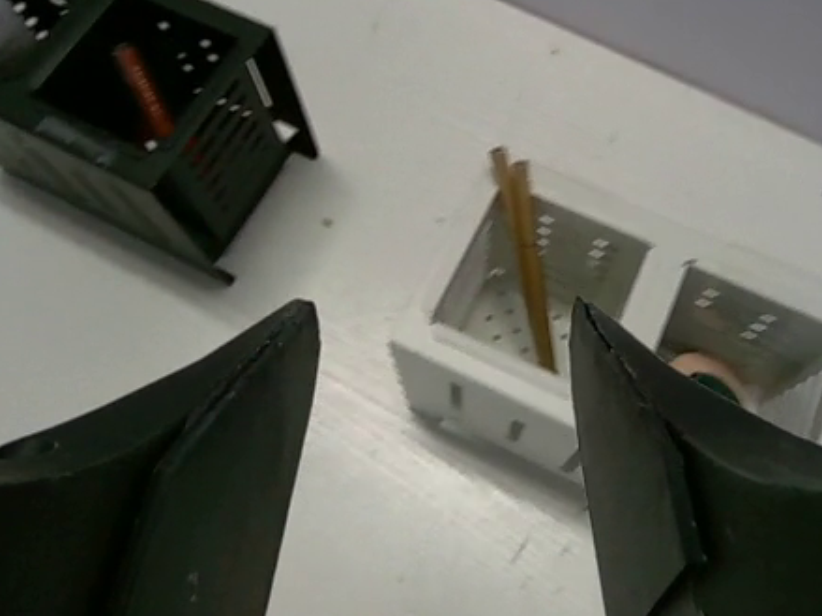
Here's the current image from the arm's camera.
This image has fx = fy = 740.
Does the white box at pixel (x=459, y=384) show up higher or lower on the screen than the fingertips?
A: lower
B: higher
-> A
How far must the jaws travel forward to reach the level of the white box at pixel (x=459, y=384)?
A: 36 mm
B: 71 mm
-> B
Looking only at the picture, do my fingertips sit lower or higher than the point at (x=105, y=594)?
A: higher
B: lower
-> A
